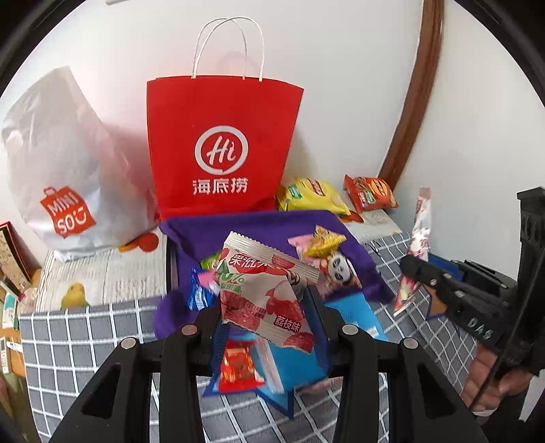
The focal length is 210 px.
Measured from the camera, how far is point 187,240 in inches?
13.73

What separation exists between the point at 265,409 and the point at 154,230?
359 millimetres

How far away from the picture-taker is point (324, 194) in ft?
1.606

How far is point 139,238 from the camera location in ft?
1.122

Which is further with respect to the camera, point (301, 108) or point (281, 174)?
point (301, 108)

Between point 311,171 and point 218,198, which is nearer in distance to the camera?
point 218,198

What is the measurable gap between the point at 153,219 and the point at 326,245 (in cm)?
32.5

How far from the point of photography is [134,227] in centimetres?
32.2

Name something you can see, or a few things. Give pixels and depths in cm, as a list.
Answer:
- lychee snack packet (266, 290): 10.0 cm
- red paper bag (225, 143): 29.5 cm

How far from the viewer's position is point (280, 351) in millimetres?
199

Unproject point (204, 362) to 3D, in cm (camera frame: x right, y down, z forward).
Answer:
(-2.4, 4.7, 6.5)

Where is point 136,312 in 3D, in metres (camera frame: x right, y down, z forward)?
(-0.185, 0.106, 0.236)

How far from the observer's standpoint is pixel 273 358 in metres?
0.194

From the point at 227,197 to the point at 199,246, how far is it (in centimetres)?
10.0

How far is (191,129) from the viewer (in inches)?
10.24

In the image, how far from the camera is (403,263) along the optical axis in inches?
6.08

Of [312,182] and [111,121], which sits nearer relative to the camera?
[111,121]

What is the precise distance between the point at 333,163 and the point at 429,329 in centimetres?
49.7
